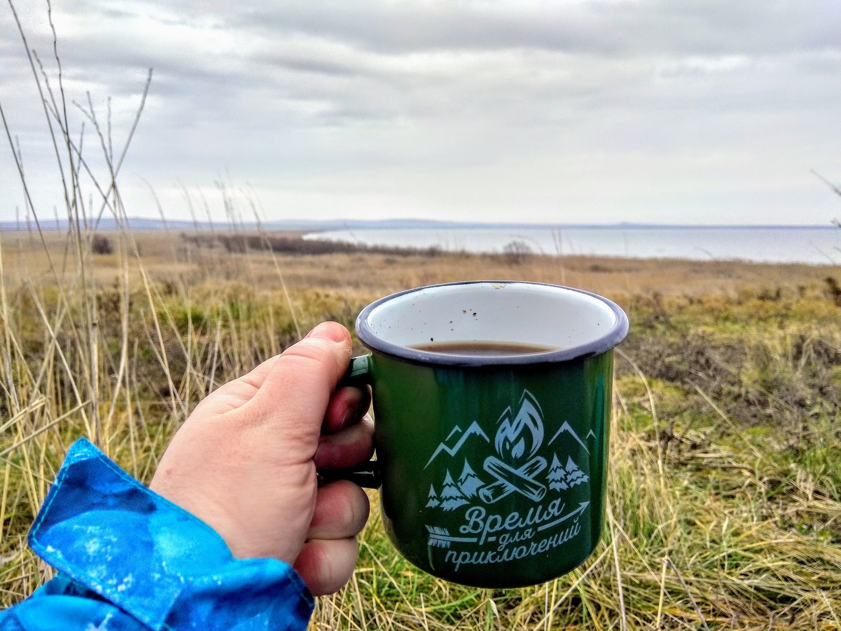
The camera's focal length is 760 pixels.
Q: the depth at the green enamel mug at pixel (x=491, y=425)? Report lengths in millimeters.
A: It's about 219 mm away.
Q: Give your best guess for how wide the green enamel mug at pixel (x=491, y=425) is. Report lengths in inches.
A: Just about 3.7 in.
